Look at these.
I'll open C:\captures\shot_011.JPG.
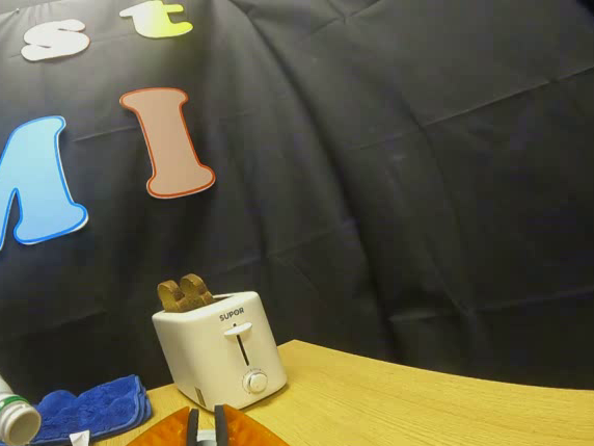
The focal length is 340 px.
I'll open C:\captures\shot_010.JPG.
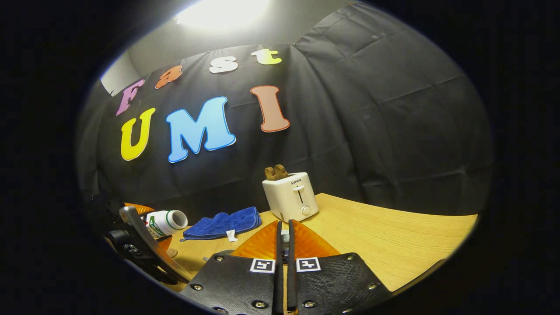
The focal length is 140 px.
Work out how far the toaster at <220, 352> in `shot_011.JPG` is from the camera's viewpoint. Looking through the camera, the toaster at <220, 352> in `shot_011.JPG` is about 0.385 metres away.
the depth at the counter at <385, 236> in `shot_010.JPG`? The estimated depth of the counter at <385, 236> in `shot_010.JPG` from the camera is 0.181 metres.
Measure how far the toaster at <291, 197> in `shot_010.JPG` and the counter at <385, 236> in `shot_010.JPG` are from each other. As the crow flies, the toaster at <291, 197> in `shot_010.JPG` to the counter at <385, 236> in `shot_010.JPG` is 0.300 metres.
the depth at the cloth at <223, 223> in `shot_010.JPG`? The distance between the lens and the cloth at <223, 223> in `shot_010.JPG` is 0.439 metres.
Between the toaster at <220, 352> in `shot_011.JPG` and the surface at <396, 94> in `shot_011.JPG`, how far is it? The toaster at <220, 352> in `shot_011.JPG` lies at a distance from the surface at <396, 94> in `shot_011.JPG` of about 0.580 metres.
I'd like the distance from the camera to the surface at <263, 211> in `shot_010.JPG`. The surface at <263, 211> in `shot_010.JPG` sits 0.646 metres from the camera.
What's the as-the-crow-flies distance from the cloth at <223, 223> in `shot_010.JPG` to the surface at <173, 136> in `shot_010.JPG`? distance from the cloth at <223, 223> in `shot_010.JPG` to the surface at <173, 136> in `shot_010.JPG` is roughly 0.541 metres
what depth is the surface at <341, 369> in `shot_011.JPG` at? From the lens, the surface at <341, 369> in `shot_011.JPG` is about 0.459 metres away.
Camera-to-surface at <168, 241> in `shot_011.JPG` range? The camera sees the surface at <168, 241> in `shot_011.JPG` at a depth of 0.664 metres.
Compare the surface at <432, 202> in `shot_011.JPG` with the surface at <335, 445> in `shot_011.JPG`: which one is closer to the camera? Depth-wise, of the surface at <432, 202> in `shot_011.JPG` and the surface at <335, 445> in `shot_011.JPG`, the nearer is the surface at <335, 445> in `shot_011.JPG`.
